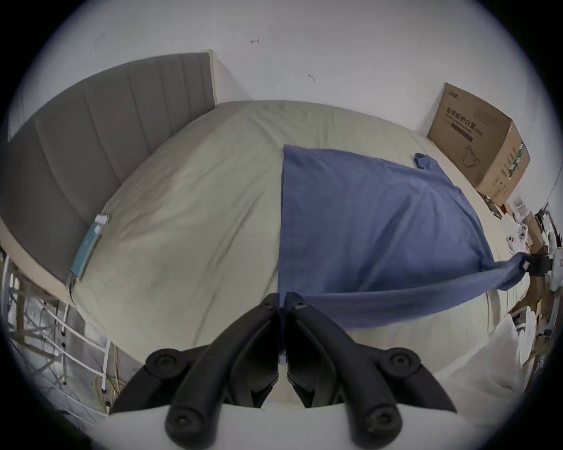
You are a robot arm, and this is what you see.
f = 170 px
How big is the depth gap between the spot at (x=156, y=147) and the spot at (x=366, y=258)?
a. 11 cm
b. 22 cm
b
Say the depth of the spot at (x=152, y=123).
a. 177 cm
b. 375 cm
c. 83 cm
d. 39 cm
d
The spot at (x=398, y=339) and the spot at (x=380, y=227): which of them is farther from the lens?
a. the spot at (x=380, y=227)
b. the spot at (x=398, y=339)
a
For this image, determine the depth of the spot at (x=225, y=135).
a. 186 cm
b. 117 cm
c. 47 cm
d. 74 cm
c
Can you tell how far the spot at (x=136, y=248) is from the camera?
a. 22 cm
b. 65 cm
c. 37 cm
a
